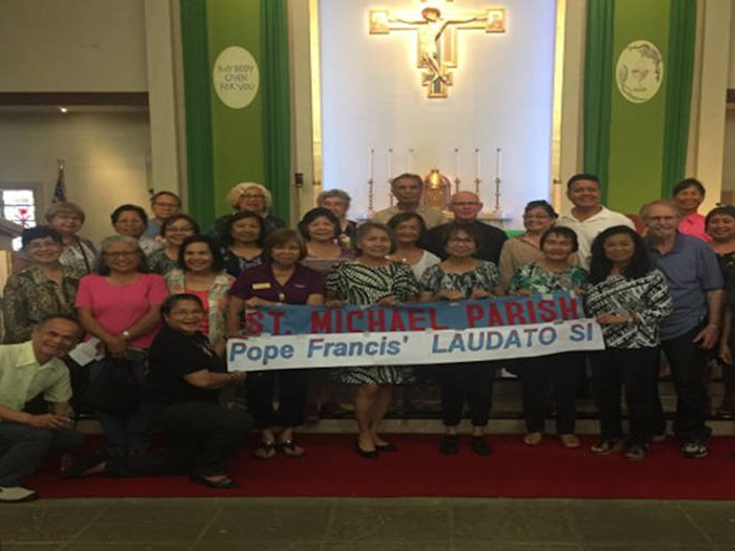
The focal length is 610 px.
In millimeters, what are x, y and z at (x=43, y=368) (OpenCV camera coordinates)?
(-1815, 524, 3644)

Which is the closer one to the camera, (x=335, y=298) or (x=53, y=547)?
(x=53, y=547)

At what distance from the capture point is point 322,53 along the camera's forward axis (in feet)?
29.7

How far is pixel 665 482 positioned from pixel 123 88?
8384mm

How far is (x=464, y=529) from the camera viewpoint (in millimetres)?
2999

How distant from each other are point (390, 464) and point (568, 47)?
656 centimetres

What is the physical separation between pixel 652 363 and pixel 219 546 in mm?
2695

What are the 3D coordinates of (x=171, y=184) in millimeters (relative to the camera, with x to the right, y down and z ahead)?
(-2636, -1230, 8583)

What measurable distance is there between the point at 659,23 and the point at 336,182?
500 cm

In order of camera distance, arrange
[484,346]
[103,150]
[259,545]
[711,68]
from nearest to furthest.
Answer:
1. [259,545]
2. [484,346]
3. [711,68]
4. [103,150]

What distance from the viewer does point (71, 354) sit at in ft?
13.0

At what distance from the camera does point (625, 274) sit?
12.2ft

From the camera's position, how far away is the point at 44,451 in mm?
3608

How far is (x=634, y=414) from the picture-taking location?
12.4ft

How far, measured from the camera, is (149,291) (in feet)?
12.8

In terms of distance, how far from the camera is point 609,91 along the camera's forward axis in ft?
26.2

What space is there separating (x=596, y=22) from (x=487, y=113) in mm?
1927

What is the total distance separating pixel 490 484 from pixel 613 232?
1.70 metres

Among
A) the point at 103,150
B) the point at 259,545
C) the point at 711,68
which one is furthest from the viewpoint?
the point at 103,150

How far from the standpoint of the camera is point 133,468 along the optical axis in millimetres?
3775

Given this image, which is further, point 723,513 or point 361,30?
point 361,30

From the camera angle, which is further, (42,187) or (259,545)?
(42,187)

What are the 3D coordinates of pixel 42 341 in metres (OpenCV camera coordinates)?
(-1.77, 0.36, 3.55)
